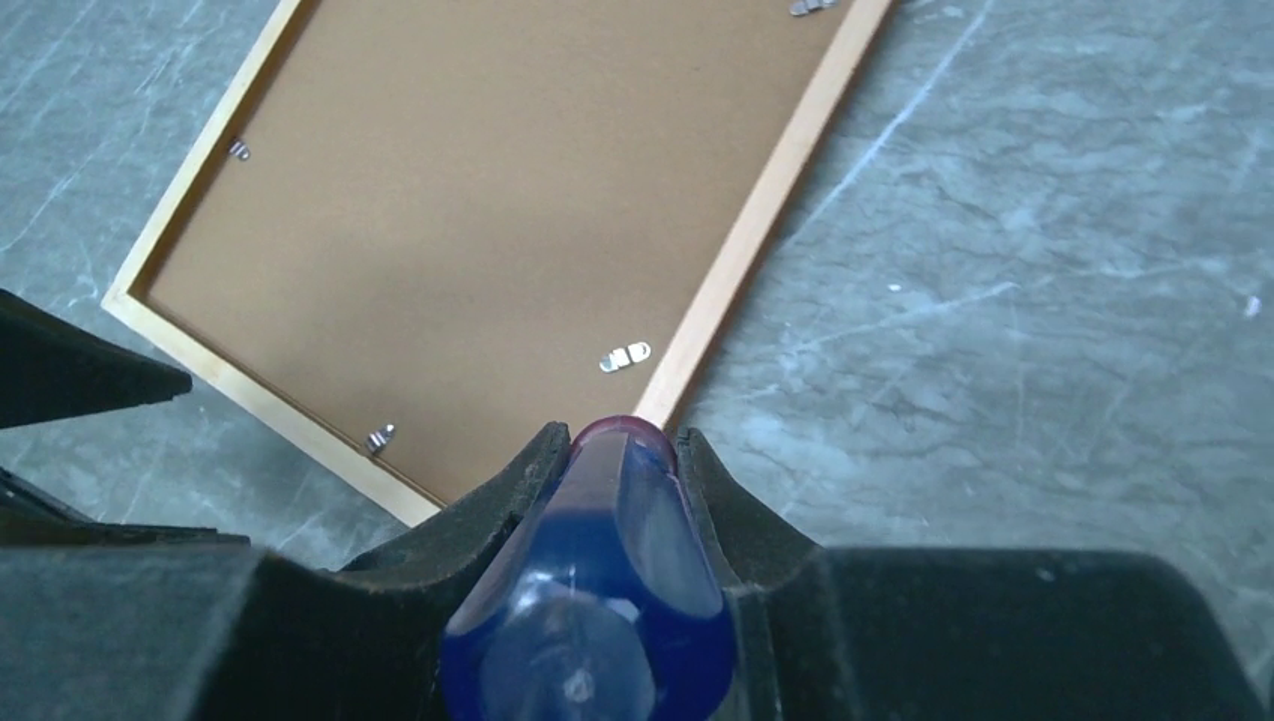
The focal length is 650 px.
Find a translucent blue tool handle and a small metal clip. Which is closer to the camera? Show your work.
Translucent blue tool handle: at (591, 631), depth ≈ 6.2 cm
Small metal clip: at (634, 353), depth ≈ 29.5 cm
Comparison: 6.2 < 29.5
Closer: translucent blue tool handle
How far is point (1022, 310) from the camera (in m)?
0.267
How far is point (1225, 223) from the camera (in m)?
0.254
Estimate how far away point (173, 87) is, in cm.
42.6
